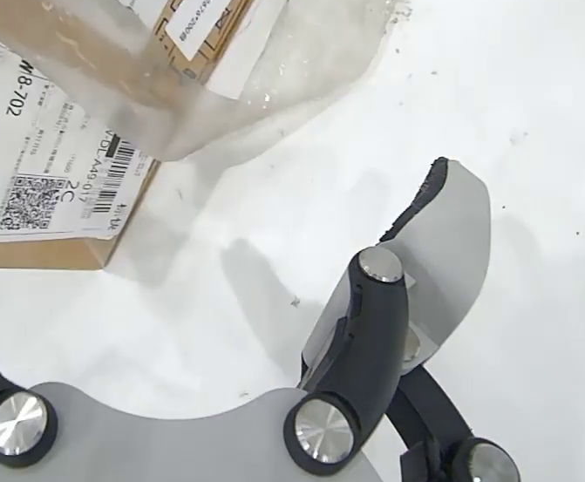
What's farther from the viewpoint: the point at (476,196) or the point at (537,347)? the point at (537,347)
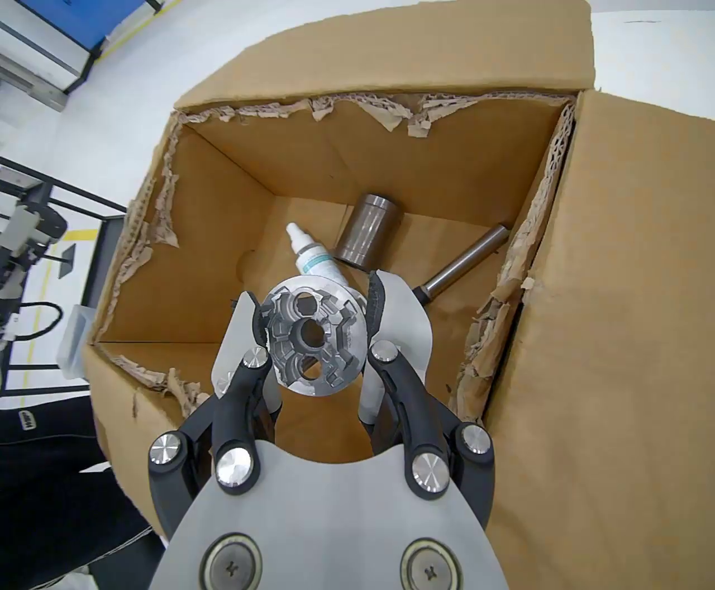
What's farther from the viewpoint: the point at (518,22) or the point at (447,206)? the point at (447,206)
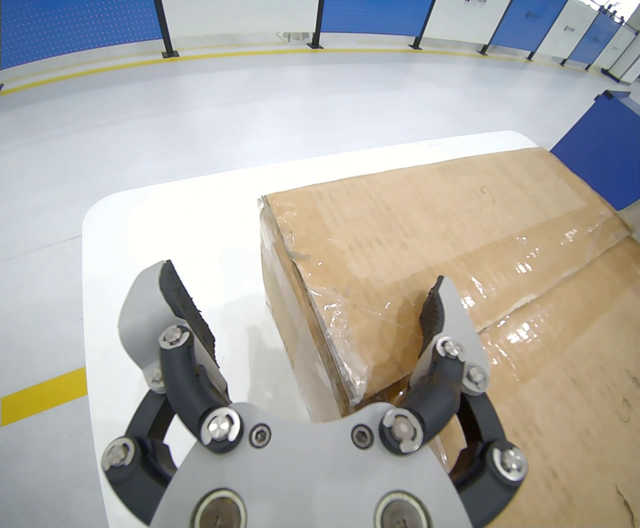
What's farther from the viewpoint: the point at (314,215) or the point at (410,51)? the point at (410,51)
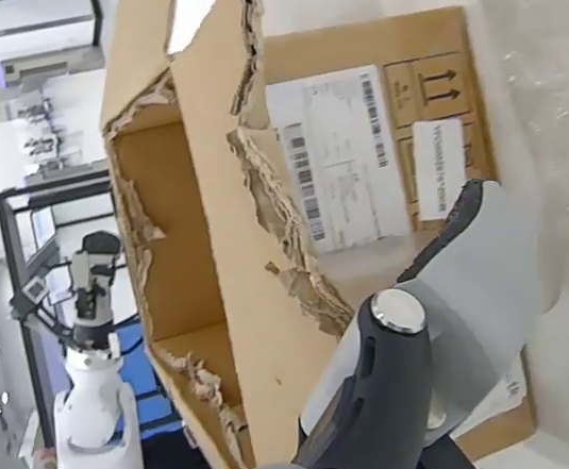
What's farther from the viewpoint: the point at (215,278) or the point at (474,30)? the point at (215,278)
